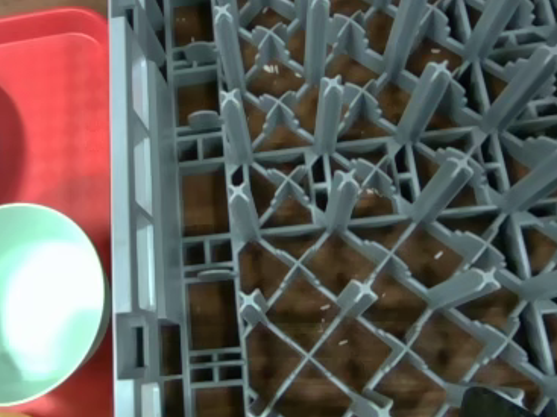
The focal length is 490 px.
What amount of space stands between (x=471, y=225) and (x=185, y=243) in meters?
0.177

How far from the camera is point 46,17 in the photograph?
370mm

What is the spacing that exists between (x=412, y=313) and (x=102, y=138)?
24.2cm

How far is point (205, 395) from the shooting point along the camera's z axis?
28.9cm

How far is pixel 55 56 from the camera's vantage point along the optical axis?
1.224 feet

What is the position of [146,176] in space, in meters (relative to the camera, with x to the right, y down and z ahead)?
(-0.075, -0.018, 0.273)

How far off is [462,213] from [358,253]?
0.217 feet

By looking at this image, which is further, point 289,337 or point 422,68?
point 422,68

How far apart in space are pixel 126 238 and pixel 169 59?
0.175 m

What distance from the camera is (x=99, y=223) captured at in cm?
33.2

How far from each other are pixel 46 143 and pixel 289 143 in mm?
180

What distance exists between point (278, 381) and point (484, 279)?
0.133 m

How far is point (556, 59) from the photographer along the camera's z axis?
257mm

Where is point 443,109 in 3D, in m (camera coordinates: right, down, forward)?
(0.106, -0.064, 0.336)

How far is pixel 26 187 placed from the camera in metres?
0.342

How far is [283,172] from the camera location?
1.080 ft

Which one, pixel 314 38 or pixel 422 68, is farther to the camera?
pixel 422 68

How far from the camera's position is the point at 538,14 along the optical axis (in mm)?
354

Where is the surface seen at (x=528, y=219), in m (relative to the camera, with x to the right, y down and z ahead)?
(0.147, 0.007, 0.309)

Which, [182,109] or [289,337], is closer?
[289,337]

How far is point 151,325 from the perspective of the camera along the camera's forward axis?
242 millimetres
